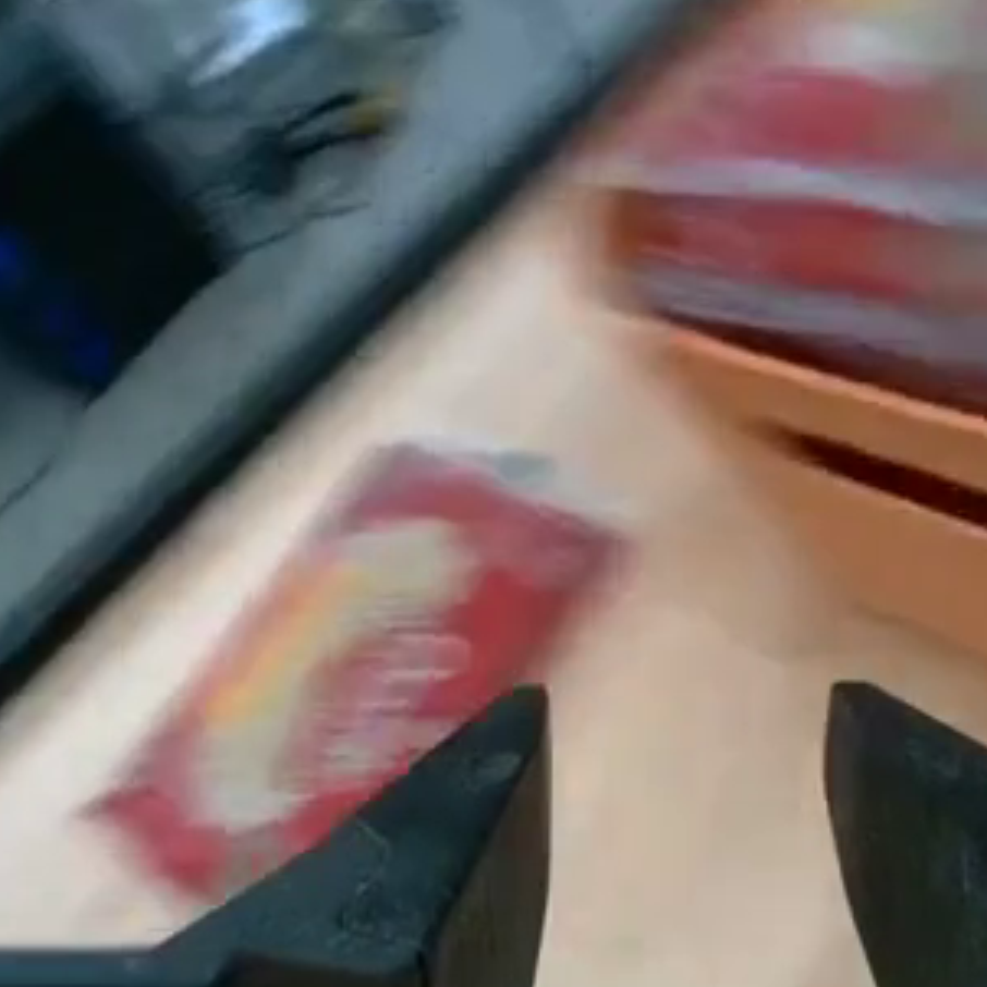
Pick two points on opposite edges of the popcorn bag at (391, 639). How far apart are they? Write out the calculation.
Physical size ~ 16.9 cm
Endpoints: (184, 887), (535, 469)
Size in pixels = sqrt((535 - 184)**2 + (887 - 469)**2) = 546 px
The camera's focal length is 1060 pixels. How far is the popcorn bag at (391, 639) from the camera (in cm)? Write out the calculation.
Depth = focal length * physical size / size in pixels = 1060 * 16.9 / 546 = 32.8 cm
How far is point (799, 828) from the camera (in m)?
0.258
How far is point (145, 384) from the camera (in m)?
2.231
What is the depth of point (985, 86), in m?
0.178
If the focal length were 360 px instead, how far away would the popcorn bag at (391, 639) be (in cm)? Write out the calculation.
Depth = focal length * physical size / size in pixels = 360 * 16.9 / 546 = 11.1 cm
